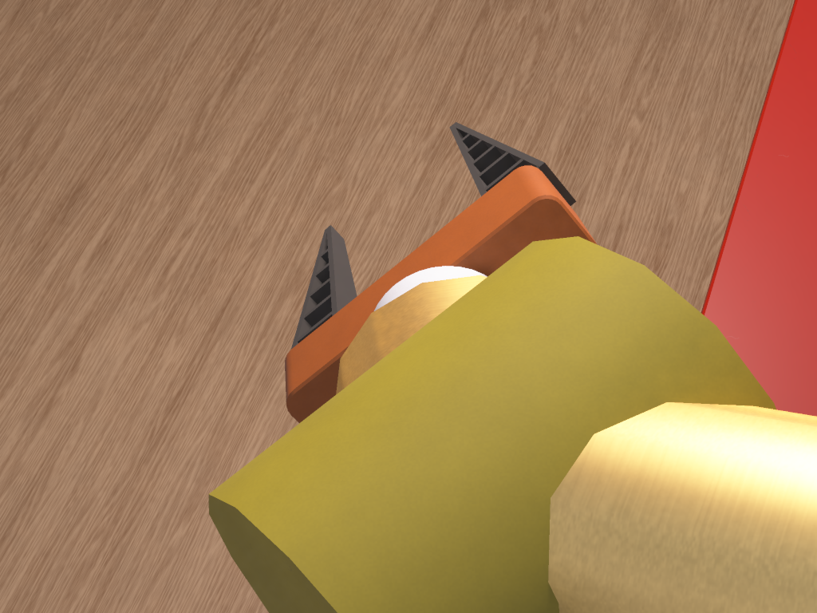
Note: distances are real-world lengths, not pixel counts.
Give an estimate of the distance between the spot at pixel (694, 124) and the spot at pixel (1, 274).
122 centimetres
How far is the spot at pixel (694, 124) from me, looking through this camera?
216 centimetres
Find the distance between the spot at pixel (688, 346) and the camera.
29 centimetres
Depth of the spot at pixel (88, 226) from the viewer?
205 centimetres
